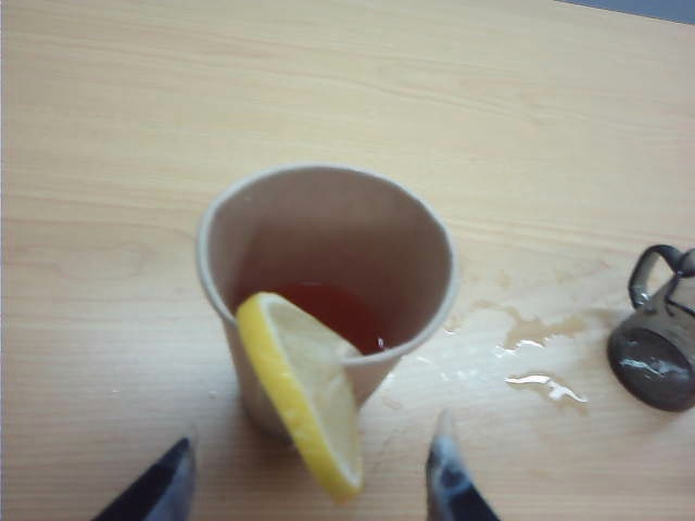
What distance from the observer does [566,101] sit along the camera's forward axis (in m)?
0.410

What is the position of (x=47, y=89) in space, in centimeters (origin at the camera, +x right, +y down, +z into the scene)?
(-18.8, -10.5, 30.1)

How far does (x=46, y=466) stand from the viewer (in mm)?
178

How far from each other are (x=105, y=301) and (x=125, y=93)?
15.6 centimetres

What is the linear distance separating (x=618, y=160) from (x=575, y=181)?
0.056 m

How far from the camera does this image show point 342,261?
19.5cm

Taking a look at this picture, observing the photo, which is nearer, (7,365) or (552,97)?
(7,365)

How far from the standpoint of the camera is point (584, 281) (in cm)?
28.6

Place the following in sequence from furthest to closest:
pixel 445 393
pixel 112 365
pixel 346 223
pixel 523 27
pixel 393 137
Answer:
pixel 523 27 → pixel 393 137 → pixel 445 393 → pixel 112 365 → pixel 346 223

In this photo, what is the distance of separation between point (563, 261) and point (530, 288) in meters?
0.035

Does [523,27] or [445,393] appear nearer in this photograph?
[445,393]

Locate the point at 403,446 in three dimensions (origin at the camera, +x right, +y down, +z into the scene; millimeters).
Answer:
(20, 77, 207)

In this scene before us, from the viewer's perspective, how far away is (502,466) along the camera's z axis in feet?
0.688

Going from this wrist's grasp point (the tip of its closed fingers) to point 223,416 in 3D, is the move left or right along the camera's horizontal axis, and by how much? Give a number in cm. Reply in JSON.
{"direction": "left", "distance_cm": 4.5}

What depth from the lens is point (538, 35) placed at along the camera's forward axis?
47.8 centimetres

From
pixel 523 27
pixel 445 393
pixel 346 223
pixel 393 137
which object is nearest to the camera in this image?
pixel 346 223

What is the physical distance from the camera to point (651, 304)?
24.2cm

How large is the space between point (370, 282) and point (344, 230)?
2.8cm

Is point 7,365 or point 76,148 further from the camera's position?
point 76,148

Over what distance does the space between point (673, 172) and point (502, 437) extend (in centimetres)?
27.8

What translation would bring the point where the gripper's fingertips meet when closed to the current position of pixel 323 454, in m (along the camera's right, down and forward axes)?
(0.002, 0.002, 0.008)

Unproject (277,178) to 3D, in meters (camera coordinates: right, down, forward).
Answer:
(-0.026, -0.027, 0.159)

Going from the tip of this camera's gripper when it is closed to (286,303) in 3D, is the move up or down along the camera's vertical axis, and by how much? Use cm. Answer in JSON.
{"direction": "up", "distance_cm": 2.7}

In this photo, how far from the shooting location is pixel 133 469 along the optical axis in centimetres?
18.3

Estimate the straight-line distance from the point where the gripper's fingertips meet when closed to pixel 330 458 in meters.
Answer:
0.010

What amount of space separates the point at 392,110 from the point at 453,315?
0.568 ft

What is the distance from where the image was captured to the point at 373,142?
0.329 m
